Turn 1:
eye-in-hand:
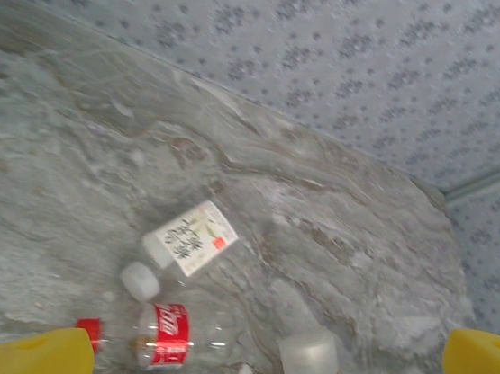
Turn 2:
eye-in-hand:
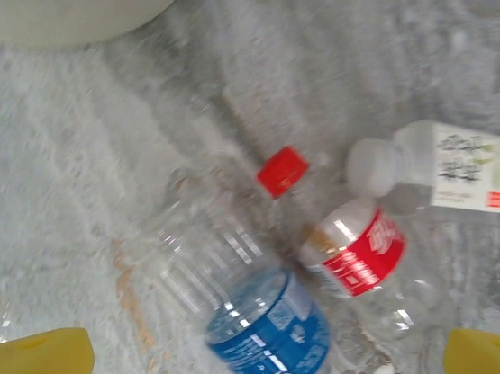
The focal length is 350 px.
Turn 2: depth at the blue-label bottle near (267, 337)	0.181 metres.
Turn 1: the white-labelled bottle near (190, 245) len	0.091 metres.
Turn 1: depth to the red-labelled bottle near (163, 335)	0.315 metres.
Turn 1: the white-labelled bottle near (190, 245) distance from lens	0.374 metres.
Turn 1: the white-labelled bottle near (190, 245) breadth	0.059 metres.
